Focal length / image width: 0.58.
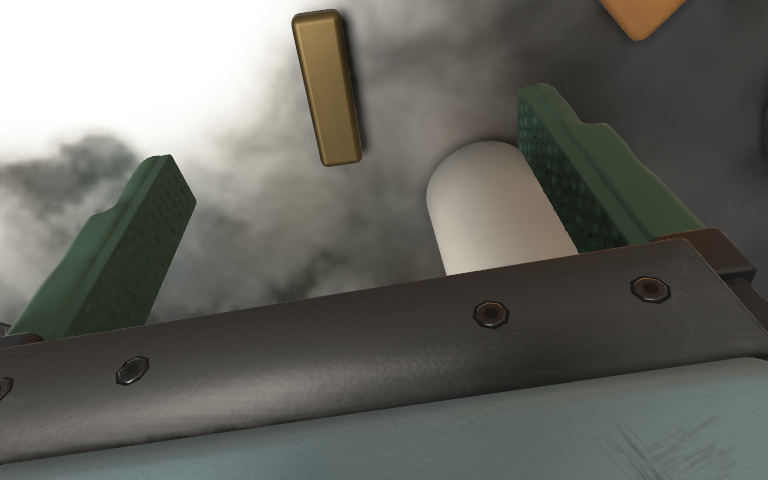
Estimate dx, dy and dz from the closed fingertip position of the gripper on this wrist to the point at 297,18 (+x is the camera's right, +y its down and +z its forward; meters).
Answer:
(-0.028, -0.073, 0.063)

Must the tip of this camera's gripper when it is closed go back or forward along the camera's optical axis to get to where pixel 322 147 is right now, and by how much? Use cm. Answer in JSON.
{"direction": "forward", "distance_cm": 10.2}

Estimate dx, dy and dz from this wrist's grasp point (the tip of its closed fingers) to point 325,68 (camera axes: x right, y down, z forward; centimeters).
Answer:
(-1.7, -5.5, 7.6)

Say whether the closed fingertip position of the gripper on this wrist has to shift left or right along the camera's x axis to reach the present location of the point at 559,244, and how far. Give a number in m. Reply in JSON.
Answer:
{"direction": "right", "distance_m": 0.085}

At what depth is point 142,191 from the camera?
0.130 m

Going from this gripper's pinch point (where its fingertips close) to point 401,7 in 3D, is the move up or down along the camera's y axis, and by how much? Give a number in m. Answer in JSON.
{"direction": "up", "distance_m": 0.084}

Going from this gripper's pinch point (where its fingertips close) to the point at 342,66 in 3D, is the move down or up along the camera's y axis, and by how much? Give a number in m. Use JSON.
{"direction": "up", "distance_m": 0.056}

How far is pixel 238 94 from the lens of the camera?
0.797ft

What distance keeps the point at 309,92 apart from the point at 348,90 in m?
0.020

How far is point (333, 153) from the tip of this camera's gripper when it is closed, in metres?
0.107

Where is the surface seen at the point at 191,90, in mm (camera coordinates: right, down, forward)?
(-101, -78, 240)

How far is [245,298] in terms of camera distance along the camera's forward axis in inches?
13.10

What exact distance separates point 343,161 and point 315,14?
0.249 feet

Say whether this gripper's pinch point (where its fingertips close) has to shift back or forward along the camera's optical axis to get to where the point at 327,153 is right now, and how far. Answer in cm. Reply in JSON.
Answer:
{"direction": "forward", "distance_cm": 10.4}

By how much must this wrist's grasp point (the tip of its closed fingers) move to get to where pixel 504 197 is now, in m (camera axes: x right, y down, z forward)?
(0.070, 0.009, 0.071)

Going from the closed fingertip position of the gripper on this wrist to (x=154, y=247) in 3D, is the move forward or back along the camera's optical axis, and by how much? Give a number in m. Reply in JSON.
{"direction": "back", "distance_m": 0.021}

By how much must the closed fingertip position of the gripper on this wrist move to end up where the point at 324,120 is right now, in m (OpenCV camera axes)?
(-0.019, -0.033, 0.093)

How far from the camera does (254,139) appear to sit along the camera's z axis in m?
0.259

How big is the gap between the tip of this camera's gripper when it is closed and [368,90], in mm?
110

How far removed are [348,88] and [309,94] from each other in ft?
0.066
